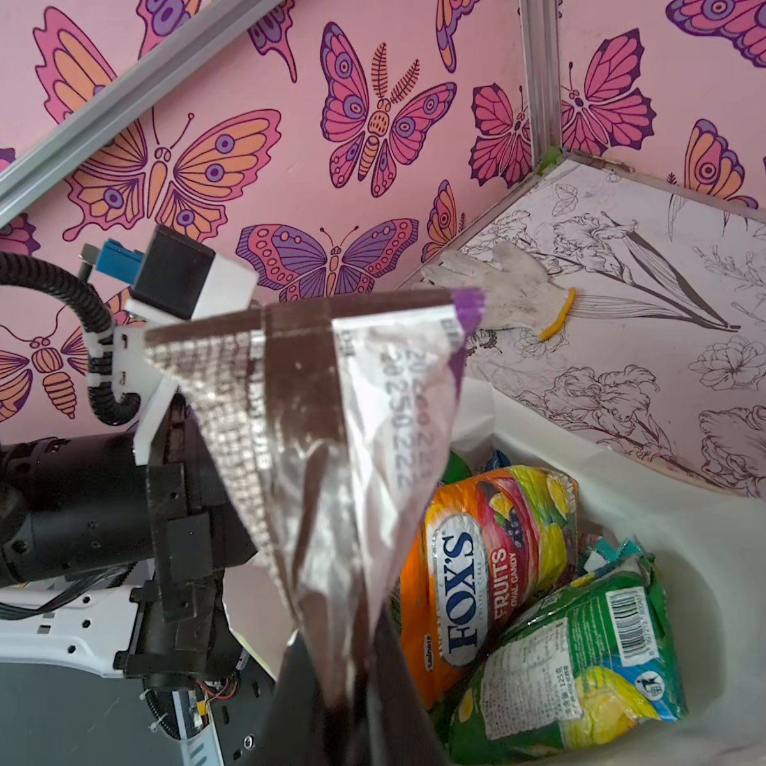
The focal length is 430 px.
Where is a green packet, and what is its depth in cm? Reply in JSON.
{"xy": [575, 662], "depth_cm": 21.8}
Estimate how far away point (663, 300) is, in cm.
49.1
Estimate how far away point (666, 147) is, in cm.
56.8
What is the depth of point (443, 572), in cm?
25.9
